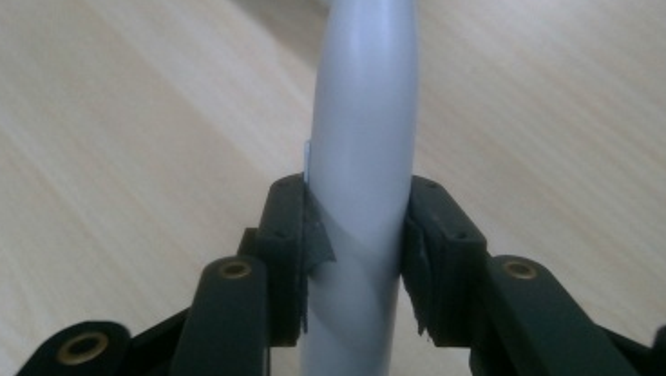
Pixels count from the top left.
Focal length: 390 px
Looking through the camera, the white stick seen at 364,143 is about 85 mm away.
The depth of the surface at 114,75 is 212 mm.
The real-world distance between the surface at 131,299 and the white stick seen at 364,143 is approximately 160 mm.
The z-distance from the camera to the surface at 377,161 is 86 mm.
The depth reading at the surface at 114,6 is 222 mm.
